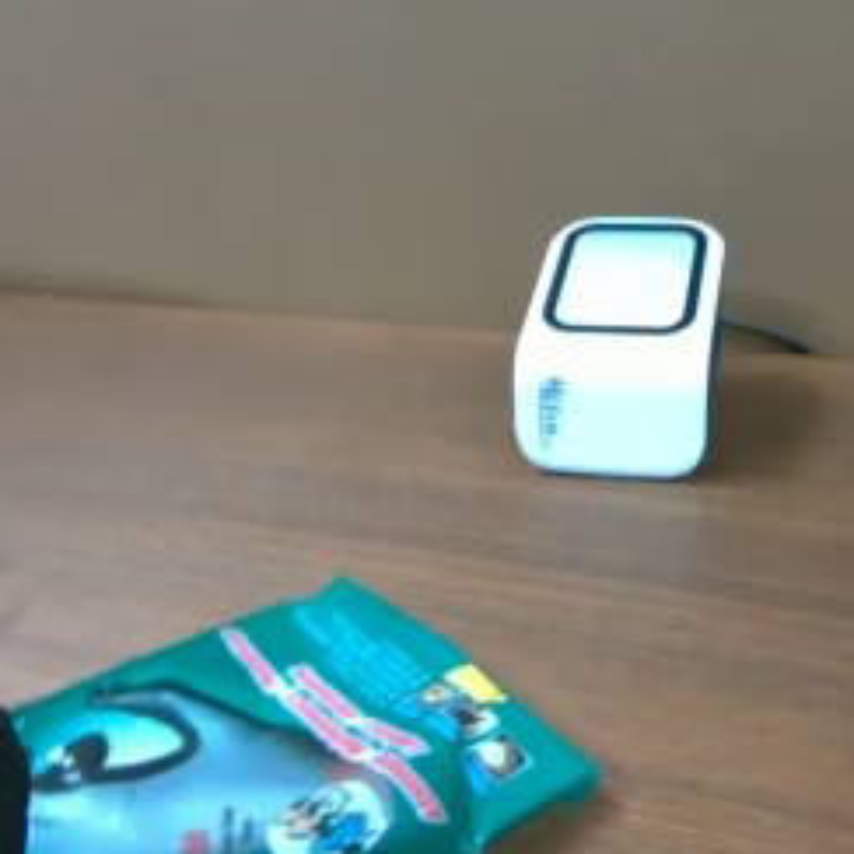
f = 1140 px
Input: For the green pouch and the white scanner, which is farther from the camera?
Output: the white scanner
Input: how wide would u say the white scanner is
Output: approx. 3.6 inches
